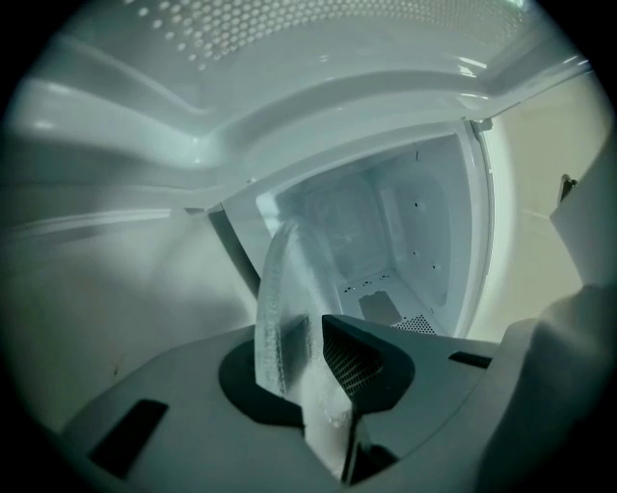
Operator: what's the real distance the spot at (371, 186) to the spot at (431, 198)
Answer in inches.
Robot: Estimated: 7.2 inches.
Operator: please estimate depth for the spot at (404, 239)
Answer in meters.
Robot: It's roughly 0.301 meters from the lens.
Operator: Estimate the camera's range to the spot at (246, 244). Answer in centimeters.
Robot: It's roughly 11.9 centimeters from the lens.
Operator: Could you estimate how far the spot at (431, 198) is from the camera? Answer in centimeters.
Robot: The depth is 15.9 centimeters.
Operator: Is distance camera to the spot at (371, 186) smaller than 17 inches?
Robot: yes
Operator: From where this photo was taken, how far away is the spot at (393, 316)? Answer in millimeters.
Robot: About 253 millimeters from the camera.
